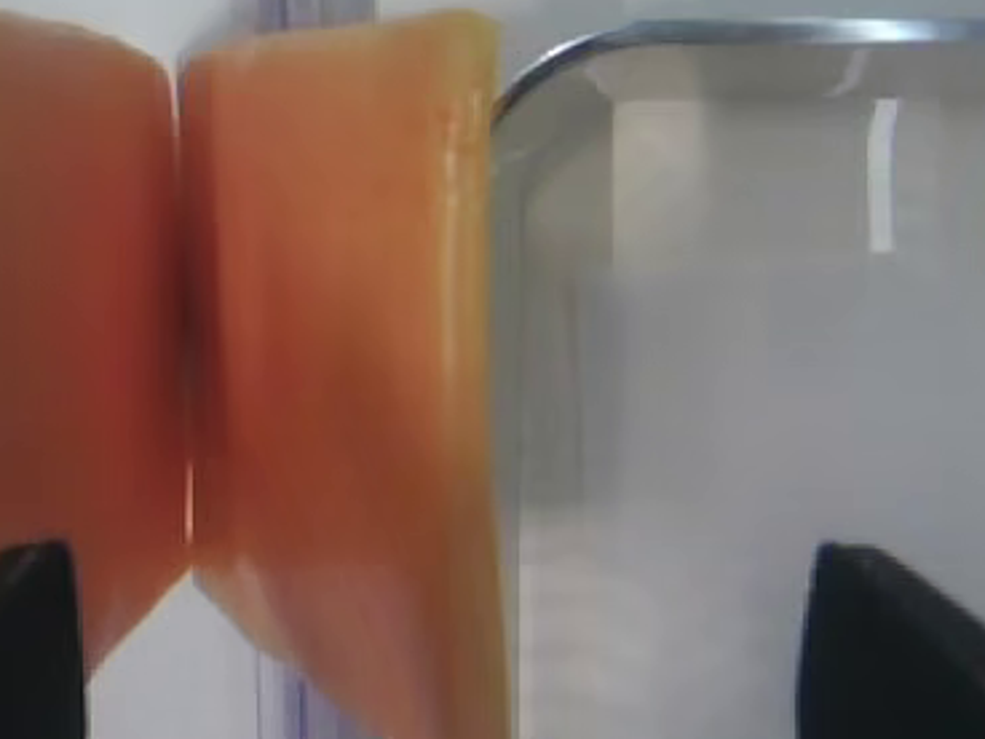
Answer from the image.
Query: Horizontal alignment with the tray at (852, 381) requires moving which way, left or right?
Result: Right
Query: What's the along-axis gap between the gripper tips and the tray at (852, 381)? Round it.
Result: Approx. 9cm
